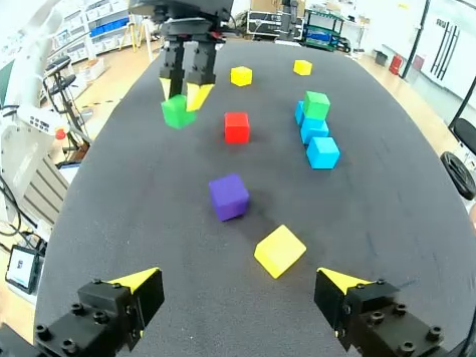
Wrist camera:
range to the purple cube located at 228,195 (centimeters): 19
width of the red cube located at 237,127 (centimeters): 3
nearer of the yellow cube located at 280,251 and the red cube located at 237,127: yellow cube
